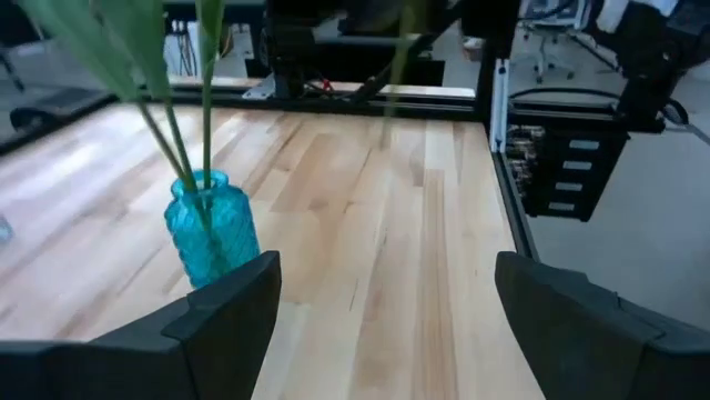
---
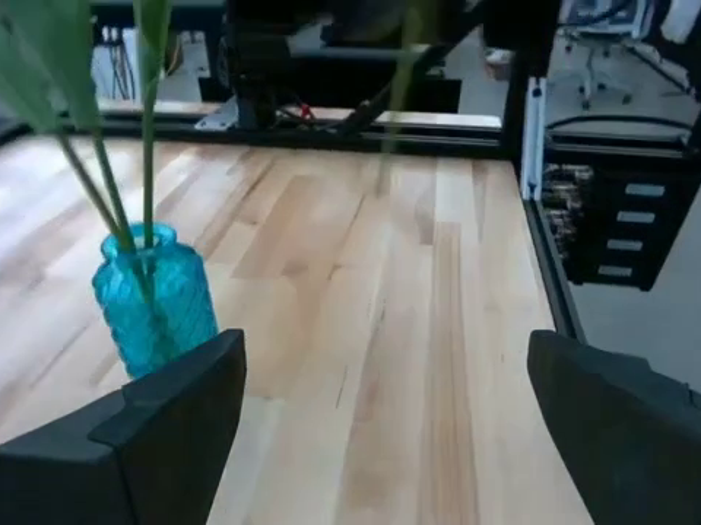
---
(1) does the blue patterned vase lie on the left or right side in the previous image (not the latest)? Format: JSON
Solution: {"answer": "left"}
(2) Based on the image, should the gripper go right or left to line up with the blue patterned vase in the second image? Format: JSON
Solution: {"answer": "left"}
